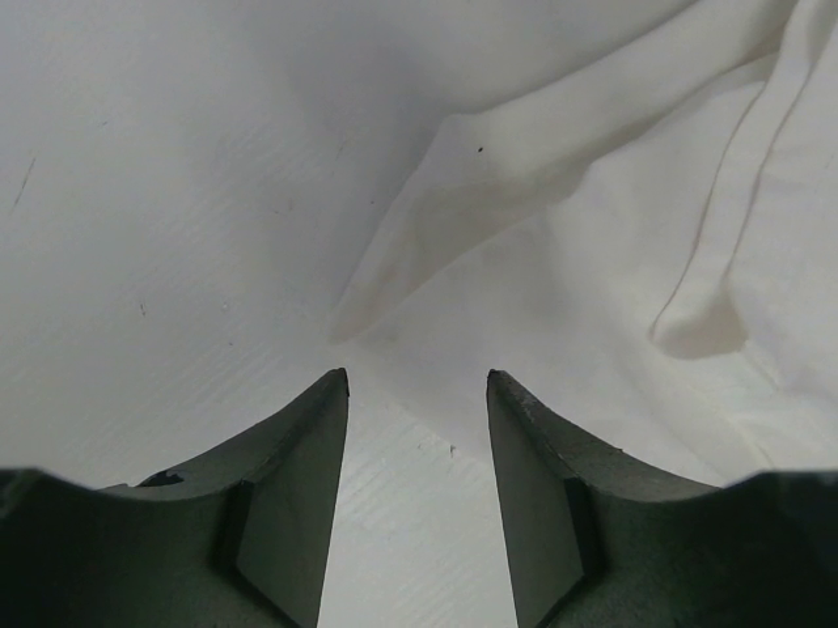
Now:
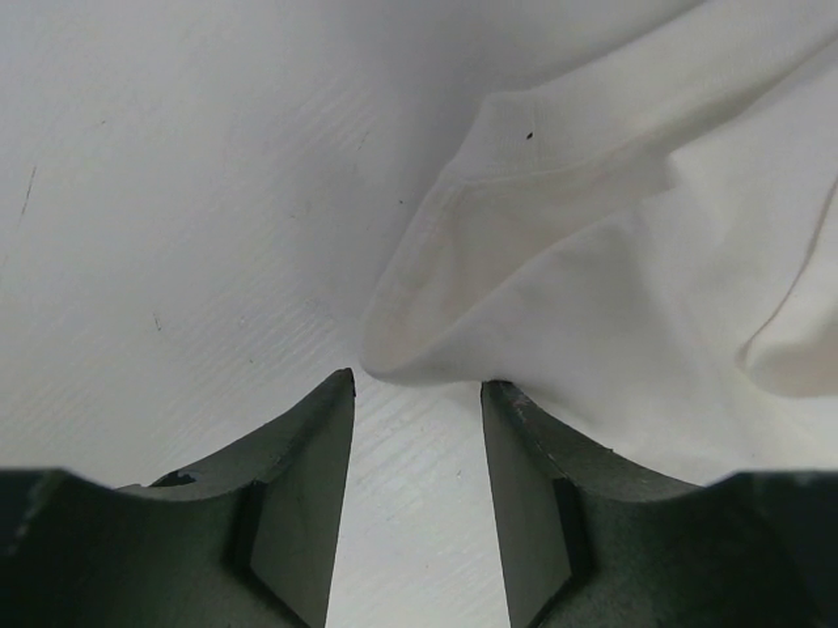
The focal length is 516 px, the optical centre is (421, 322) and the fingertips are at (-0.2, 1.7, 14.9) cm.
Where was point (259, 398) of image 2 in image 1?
[237, 379]
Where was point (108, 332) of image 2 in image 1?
[92, 318]
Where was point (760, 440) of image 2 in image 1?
[665, 404]
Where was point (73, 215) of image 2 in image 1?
[67, 205]
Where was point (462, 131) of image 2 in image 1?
[425, 146]
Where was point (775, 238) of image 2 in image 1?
[670, 234]
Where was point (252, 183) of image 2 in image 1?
[239, 183]
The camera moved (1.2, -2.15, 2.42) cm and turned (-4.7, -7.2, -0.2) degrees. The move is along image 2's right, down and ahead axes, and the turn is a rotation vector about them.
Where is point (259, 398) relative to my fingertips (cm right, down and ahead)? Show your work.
Same point in image 1: (237, 379)
Lens distortion: small
Without the rotation = (237, 379) rotated by (4.7, 7.2, 0.2) degrees = (308, 335)
Shift in y = 335 - 398 = -63 px
Pixels from centre = 335 - 322 = 13 px
Depth = (focal length * move down - pixels from centre * move ahead) / shift = (516 * (-2.15) - 13 * 2.42) / (-63) = (-1109.4 - 31.46) / (-63) = -1140.86 / (-63) = 18.1 cm
Right of the camera = (x - centre x) * depth / focal length = (259 - 421) * 18.1 / 516 = -5.7 cm
Down from the camera = (y - centre y) * depth / focal length = (398 - 322) * 18.1 / 516 = 2.7 cm
Offset = (right, down, depth) - fingertips = (-5.7, 2.7, 18.1) - (-0.2, 1.7, 14.9) = (-5.5, 1.0, 3.2) cm
Between the fingers? no
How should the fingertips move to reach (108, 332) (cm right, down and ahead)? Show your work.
Same point in image 1: (92, 318)
Lens distortion: small
Without the rotation = (92, 318) rotated by (4.7, 7.2, 0.2) degrees = (176, 276)
Shift in x = 176 - 108 = 68 px
Pixels from centre = 176 - 421 = -245 px
Depth = (focal length * move right - pixels from centre * move ahead) / shift = (516 * 1.2 - (-245) * 2.42) / 68 = (619.2 - (-592.9)) / 68 = 1212.1 / 68 = 17.8 cm
Right of the camera ~ -11.0 cm
Down from the camera ~ 0.4 cm
Offset = (right, down, depth) - fingertips = (-11.0, 0.4, 17.8) - (-0.2, 1.7, 14.9) = (-10.8, -1.3, 2.9) cm
Between the fingers? no
